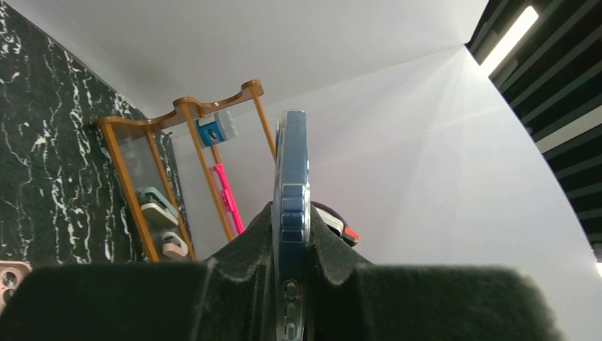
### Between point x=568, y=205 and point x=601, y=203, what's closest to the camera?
Point x=568, y=205

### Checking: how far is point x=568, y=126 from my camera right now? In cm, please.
218.0 cm

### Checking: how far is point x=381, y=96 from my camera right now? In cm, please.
92.0 cm

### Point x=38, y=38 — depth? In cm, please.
48.2 cm

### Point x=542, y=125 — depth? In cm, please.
240.2 cm

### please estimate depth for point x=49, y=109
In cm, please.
45.1 cm

